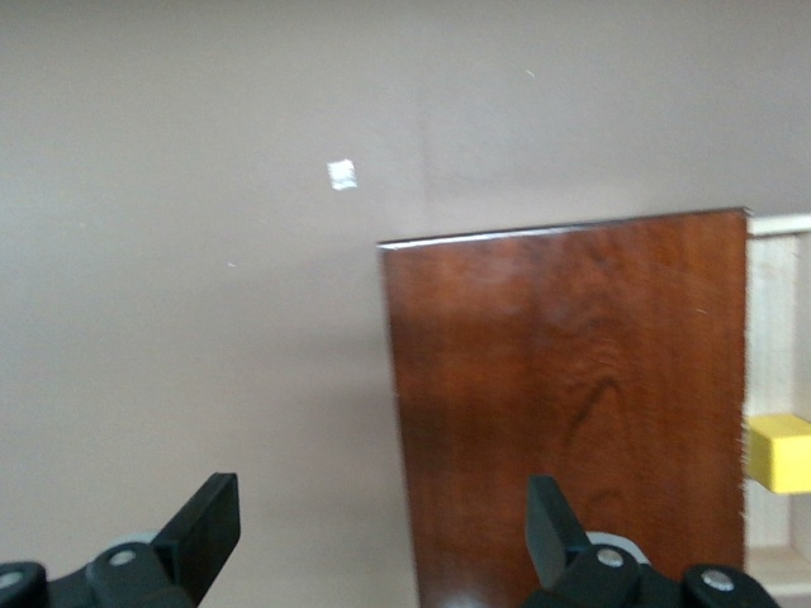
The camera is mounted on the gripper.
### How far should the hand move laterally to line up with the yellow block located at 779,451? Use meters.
Just about 0.319 m to the right.

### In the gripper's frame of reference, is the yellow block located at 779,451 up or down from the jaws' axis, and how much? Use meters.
It's 0.077 m down in the gripper's frame.

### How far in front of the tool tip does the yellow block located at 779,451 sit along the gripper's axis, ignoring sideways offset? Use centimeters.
Something like 23.7 cm.

